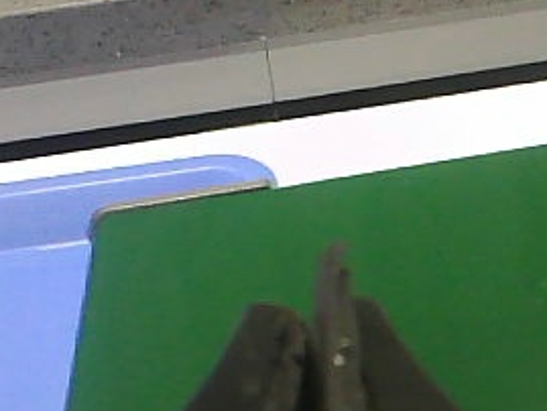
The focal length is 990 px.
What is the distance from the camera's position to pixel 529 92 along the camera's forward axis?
0.593 metres

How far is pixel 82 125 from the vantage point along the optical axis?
61.6cm

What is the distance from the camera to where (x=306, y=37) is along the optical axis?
1.920 feet

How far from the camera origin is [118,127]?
61.9 cm

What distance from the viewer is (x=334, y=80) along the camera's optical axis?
1.980 ft

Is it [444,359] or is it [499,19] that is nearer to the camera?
[444,359]

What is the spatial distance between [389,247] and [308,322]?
0.048 meters

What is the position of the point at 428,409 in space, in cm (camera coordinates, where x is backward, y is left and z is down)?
(-8.9, -1.4, 1.8)

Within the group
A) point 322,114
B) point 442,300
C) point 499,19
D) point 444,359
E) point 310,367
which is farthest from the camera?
point 322,114

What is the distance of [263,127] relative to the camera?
611 mm

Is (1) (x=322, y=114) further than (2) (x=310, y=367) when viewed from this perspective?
Yes

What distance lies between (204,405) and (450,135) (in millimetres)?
493

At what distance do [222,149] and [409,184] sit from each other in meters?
0.197

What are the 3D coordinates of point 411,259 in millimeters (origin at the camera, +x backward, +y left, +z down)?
(-383, -53, 21)

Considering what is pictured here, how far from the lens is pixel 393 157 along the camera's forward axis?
560 mm

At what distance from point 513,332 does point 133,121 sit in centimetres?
33.6

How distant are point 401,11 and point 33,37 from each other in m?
0.214

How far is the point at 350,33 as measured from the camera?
1.917 ft

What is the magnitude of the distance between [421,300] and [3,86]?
0.334 metres

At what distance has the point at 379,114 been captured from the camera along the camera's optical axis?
602 mm

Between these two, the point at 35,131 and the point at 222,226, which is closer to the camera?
the point at 222,226

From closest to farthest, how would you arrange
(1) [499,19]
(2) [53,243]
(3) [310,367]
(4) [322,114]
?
(3) [310,367], (2) [53,243], (1) [499,19], (4) [322,114]

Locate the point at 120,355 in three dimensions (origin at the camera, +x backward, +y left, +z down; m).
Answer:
(-0.369, 0.055, 0.054)
